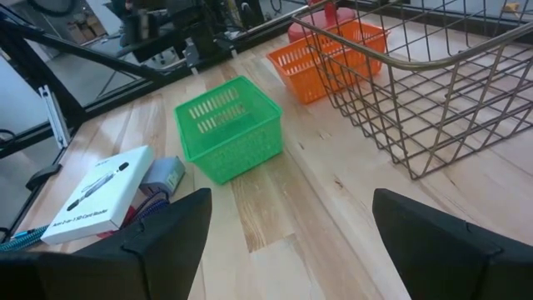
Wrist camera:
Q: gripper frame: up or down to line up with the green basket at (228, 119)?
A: down
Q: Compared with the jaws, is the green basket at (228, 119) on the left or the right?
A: left
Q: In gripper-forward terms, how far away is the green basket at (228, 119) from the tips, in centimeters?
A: 30.8
